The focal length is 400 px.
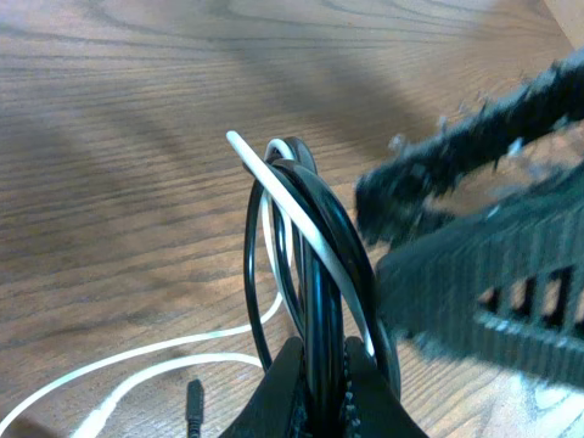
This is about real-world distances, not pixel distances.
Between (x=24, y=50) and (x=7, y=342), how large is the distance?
0.638 ft

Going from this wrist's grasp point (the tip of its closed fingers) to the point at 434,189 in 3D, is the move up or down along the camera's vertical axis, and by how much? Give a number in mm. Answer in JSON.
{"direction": "up", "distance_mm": 40}

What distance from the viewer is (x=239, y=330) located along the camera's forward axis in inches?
10.71

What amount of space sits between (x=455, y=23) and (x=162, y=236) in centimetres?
51.4

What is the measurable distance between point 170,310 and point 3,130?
0.15m

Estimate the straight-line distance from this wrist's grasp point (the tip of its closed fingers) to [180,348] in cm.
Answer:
18.3

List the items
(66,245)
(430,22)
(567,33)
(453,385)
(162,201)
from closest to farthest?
(66,245)
(162,201)
(453,385)
(430,22)
(567,33)

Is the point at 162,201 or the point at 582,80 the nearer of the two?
the point at 582,80

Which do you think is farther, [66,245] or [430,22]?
[430,22]

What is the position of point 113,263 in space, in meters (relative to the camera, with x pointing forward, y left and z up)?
(0.257, 0.111, -0.028)

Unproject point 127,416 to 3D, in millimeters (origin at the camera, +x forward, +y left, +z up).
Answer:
(230, 93, -112)

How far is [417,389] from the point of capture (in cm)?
30.9

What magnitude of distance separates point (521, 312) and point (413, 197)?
0.119ft

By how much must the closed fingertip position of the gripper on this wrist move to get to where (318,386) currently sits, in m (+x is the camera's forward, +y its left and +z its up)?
(-0.019, 0.002, 0.001)

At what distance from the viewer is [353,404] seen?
65 mm

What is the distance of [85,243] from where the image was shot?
25.5cm

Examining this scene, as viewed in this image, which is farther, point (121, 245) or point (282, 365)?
point (121, 245)

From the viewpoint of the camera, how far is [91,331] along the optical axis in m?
0.24

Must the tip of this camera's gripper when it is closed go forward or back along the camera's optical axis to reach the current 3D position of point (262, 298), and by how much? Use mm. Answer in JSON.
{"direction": "forward", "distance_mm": 191}

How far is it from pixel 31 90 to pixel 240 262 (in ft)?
0.59

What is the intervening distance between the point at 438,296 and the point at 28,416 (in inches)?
9.51

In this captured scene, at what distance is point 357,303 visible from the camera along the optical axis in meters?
0.08

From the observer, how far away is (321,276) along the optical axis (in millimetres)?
80

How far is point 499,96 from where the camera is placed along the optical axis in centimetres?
52.4

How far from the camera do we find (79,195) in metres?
0.26

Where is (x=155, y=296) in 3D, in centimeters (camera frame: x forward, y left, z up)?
(25.9, 8.6, -4.9)

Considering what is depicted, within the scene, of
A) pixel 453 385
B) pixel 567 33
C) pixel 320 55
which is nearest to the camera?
pixel 453 385
